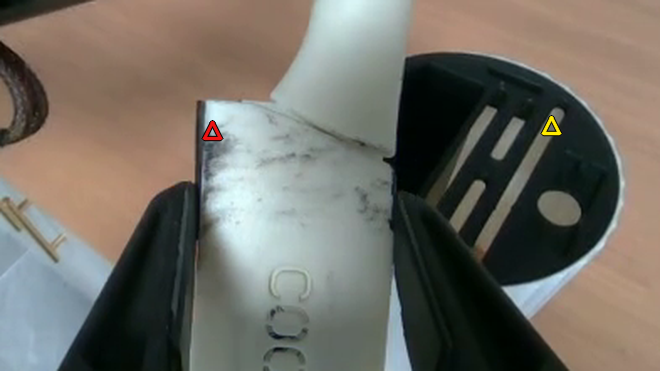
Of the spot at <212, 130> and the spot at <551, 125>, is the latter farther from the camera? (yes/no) Yes.
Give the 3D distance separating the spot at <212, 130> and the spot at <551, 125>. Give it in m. Roughly 0.219 m.
